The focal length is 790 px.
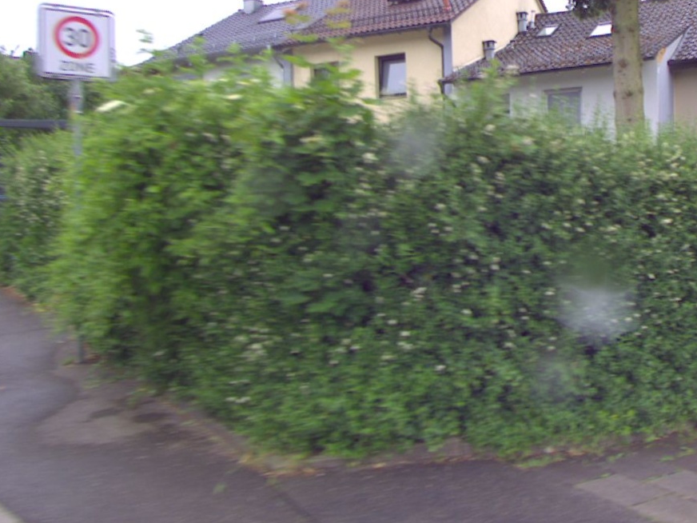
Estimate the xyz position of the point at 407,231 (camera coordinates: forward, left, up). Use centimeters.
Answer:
(508, -38, 19)

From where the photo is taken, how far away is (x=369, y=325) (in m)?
4.95

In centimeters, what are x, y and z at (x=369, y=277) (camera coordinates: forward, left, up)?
(524, -15, -10)

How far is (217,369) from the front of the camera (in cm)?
552

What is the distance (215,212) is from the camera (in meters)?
5.42

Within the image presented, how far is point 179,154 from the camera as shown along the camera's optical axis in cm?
567

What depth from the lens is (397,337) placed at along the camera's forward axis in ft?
16.7

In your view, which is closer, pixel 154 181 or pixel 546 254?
pixel 546 254

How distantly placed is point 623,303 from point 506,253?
968 mm

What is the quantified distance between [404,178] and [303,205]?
649 mm

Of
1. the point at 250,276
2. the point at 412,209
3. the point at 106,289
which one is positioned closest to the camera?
the point at 412,209

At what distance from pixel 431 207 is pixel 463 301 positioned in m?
0.62

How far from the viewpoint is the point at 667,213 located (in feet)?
18.7

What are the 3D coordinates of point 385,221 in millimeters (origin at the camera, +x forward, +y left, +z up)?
(5036, -243, 245)

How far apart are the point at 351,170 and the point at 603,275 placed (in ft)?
6.07

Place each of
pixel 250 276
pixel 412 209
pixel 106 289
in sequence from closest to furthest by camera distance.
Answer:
pixel 412 209 < pixel 250 276 < pixel 106 289

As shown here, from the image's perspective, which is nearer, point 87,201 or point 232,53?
point 87,201

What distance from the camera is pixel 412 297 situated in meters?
5.05

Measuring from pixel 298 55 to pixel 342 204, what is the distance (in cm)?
95

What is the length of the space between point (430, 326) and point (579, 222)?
1316 mm

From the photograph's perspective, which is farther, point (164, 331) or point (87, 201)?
point (164, 331)

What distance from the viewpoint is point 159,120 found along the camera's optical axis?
580 cm

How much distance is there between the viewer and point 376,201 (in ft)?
16.6
